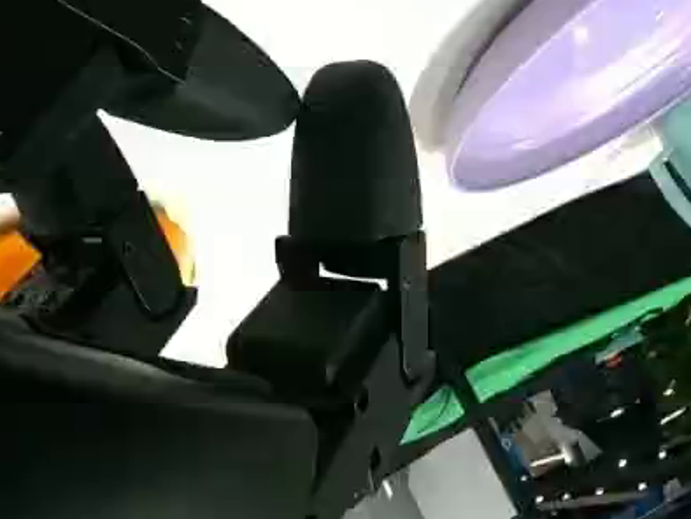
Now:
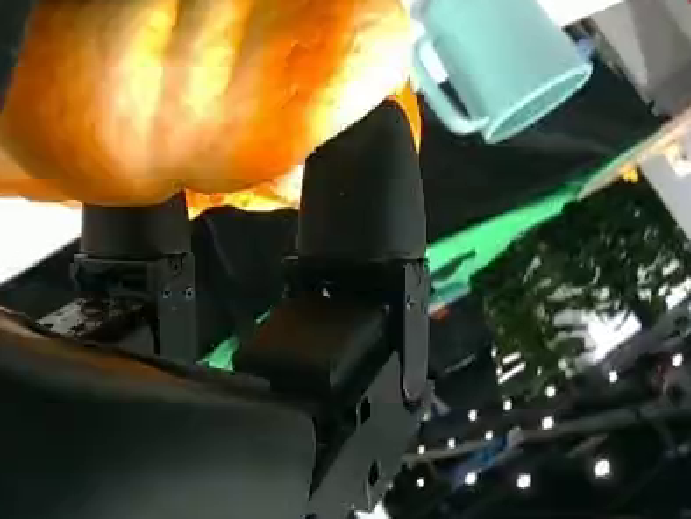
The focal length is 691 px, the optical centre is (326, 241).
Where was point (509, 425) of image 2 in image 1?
[666, 476]
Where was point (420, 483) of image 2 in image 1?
out of view
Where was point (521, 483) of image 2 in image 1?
out of view
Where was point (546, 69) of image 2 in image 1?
out of view
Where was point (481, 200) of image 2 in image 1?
[673, 261]
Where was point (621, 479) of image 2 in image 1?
out of view
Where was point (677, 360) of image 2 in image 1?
out of view
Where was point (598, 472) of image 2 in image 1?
out of view
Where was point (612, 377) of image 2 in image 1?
out of view
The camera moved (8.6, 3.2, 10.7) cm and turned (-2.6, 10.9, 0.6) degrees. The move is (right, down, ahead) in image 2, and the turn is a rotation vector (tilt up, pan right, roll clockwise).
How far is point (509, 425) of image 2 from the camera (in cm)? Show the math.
In image 1: (666, 476)
Lens distortion: small
With the camera's turn undone = (666, 476) rotated by (2.6, -10.9, -0.6) degrees = (514, 424)
Parallax in x = 514 − 509 = 5 px, too small to triangulate
Depth by eye ≈ 449.6 cm
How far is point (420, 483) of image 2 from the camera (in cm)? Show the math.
In image 1: out of view, so can't triangulate
Depth by eye ≈ 470.0 cm
